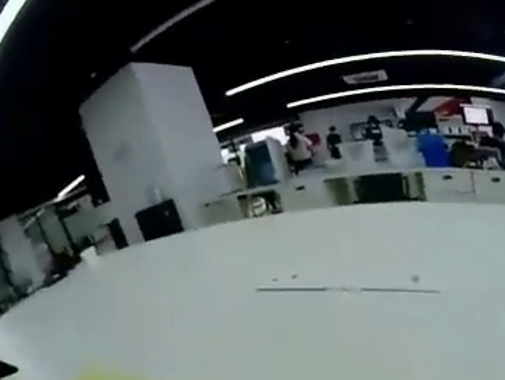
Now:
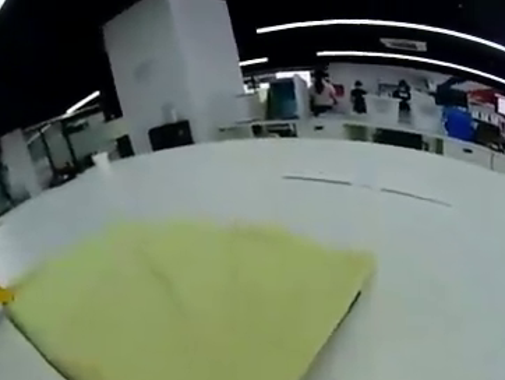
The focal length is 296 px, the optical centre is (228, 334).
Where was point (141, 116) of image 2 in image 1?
[127, 200]
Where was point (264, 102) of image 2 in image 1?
[244, 169]
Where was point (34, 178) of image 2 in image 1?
[34, 263]
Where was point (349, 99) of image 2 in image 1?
[326, 147]
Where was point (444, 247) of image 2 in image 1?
[431, 379]
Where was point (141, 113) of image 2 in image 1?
[126, 197]
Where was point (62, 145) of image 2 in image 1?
[58, 229]
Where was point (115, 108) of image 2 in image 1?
[101, 192]
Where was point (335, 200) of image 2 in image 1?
[309, 323]
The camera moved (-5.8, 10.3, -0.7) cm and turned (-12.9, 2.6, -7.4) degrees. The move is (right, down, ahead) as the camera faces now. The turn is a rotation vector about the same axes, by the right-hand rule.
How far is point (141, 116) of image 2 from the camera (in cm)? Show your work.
In image 1: (127, 200)
Lens distortion: too large to triangulate
Depth ≈ 251.8 cm
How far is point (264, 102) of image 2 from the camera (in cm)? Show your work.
In image 1: (244, 169)
Lens distortion: too large to triangulate
Depth ≈ 202.5 cm
